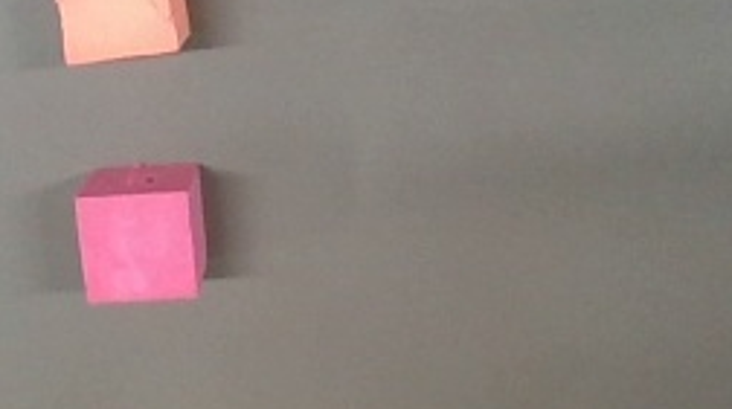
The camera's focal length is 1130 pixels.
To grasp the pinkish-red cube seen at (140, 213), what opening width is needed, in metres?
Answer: Somewhere near 0.064 m.
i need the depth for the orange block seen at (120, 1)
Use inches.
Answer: Looks like 22.1 in.
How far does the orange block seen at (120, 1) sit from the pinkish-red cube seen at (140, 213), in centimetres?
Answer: Looks like 11.2 cm.
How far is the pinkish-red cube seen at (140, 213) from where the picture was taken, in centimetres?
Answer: Depth: 59.1 cm.
